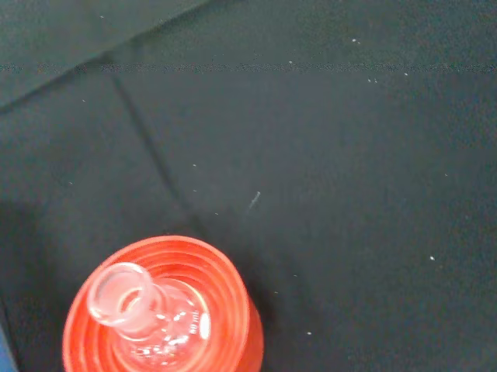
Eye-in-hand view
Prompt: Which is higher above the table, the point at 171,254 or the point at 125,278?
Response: the point at 125,278

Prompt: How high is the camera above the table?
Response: 276 mm

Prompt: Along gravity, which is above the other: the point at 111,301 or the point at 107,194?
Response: the point at 111,301

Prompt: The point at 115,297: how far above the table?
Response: 91 mm

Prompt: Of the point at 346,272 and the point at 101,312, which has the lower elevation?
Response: the point at 346,272

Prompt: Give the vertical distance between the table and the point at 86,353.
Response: 43 mm

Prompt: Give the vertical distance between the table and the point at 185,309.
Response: 53 mm

